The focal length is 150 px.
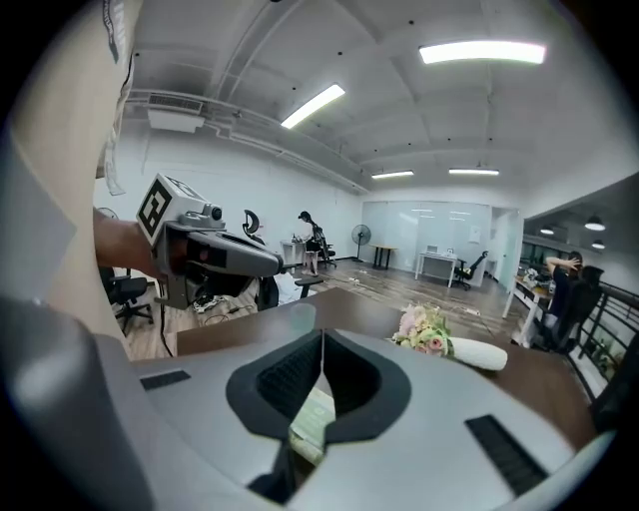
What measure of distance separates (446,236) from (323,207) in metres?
3.893

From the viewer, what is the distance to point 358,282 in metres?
3.311

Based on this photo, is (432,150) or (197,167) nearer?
(197,167)

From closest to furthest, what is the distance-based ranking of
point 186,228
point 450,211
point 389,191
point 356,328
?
point 186,228, point 356,328, point 450,211, point 389,191

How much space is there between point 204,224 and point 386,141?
4.937 metres

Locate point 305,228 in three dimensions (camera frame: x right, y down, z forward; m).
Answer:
(-0.538, -0.807, 4.248)

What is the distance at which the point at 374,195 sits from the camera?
5391 mm

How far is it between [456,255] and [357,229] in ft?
11.627

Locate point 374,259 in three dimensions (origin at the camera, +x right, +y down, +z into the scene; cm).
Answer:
(181.9, 13.9, 518.3)

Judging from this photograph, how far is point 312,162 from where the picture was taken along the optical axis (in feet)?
10.961

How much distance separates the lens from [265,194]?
3.286m

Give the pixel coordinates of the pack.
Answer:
[311, 425]

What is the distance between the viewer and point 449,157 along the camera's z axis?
307.5 cm

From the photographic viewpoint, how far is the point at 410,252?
4518mm

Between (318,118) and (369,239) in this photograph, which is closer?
(318,118)

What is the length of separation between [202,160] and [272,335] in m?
3.568

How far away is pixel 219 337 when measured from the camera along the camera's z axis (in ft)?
1.265

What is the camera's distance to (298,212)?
13.122 feet
